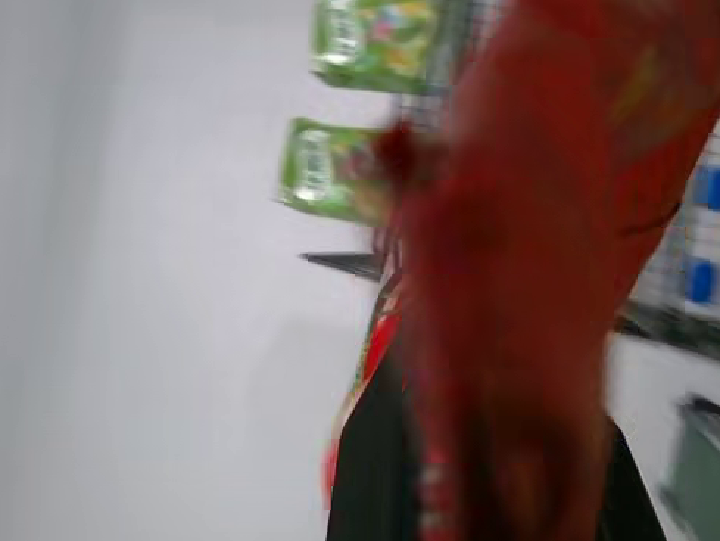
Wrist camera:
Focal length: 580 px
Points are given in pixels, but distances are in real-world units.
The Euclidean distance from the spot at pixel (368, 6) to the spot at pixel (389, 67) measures 5.8cm.
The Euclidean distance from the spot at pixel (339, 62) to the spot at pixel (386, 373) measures 50.8cm.
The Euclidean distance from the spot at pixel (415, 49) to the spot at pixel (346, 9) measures 8.0cm.
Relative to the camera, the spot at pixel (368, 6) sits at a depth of 51.5cm.
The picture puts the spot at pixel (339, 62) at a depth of 53.9cm.
